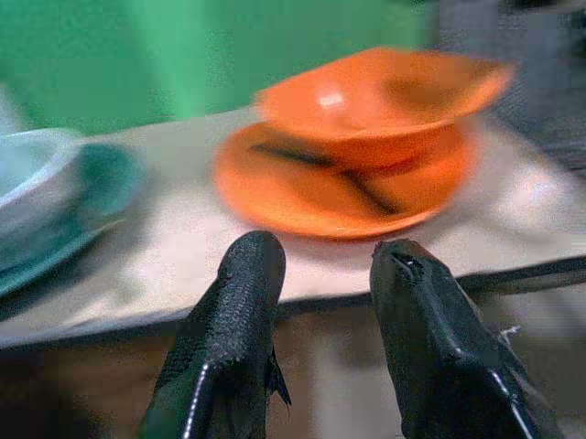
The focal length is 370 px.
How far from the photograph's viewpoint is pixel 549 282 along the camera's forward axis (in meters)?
0.22

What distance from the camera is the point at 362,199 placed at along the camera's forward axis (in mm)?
271

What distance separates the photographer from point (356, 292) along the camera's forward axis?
0.21 m

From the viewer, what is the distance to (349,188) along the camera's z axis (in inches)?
11.17

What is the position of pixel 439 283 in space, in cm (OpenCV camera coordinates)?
(2.6, 1.2, 6.9)

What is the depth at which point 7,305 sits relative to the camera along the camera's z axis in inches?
10.04

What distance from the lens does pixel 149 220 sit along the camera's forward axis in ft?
1.00

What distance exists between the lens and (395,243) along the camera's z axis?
8.8cm

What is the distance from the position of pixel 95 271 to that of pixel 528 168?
327 mm

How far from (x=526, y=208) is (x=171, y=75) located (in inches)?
16.27

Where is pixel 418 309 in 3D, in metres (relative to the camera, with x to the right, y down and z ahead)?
(0.022, 0.016, 0.067)

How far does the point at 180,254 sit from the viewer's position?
0.877 feet

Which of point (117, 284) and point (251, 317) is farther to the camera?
point (117, 284)

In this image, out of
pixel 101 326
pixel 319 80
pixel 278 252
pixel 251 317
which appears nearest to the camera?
pixel 251 317

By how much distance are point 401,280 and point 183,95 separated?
1.539 ft

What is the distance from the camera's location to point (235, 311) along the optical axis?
6.4 cm

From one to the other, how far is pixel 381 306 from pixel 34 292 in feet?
0.89

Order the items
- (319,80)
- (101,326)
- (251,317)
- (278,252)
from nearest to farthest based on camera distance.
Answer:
(251,317) → (278,252) → (101,326) → (319,80)

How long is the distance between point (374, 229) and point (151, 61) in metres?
0.37

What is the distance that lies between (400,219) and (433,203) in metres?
0.03

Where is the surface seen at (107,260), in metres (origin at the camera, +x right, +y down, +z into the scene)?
(-0.140, 0.030, 0.275)

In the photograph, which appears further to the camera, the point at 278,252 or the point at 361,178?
the point at 361,178

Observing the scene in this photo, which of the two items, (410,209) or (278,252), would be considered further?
(410,209)
